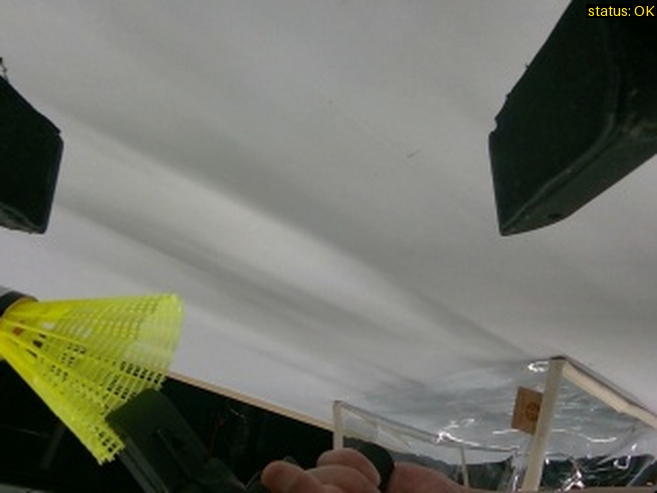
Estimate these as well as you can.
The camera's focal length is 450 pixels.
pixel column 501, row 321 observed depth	29.7 cm
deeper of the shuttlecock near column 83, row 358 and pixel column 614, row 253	Pixel column 614, row 253
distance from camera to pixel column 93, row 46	16.0 cm
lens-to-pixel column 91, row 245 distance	27.4 cm
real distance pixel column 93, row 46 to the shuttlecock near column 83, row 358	12.0 cm
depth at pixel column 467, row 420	48.7 cm
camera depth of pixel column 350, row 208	22.0 cm
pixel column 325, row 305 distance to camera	30.4 cm
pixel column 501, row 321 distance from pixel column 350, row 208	14.6 cm
